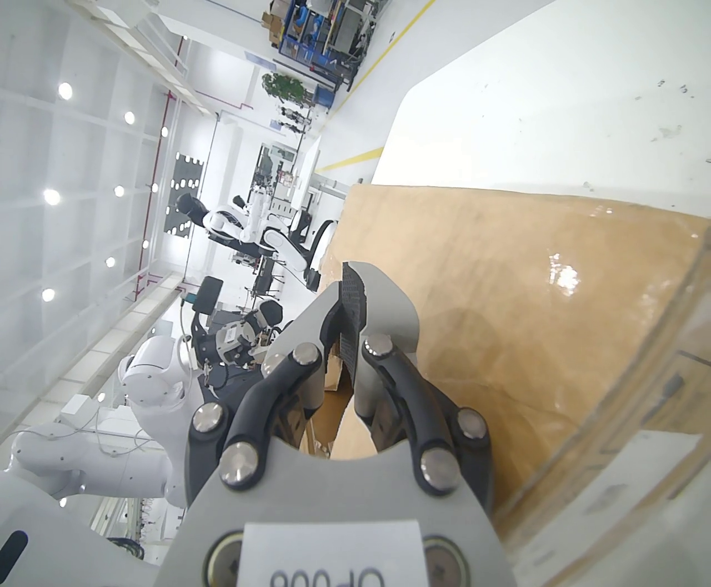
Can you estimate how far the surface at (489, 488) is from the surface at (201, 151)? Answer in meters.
8.02 m.
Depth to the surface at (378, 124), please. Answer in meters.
2.67 m.
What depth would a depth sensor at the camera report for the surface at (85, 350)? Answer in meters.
5.10 m.
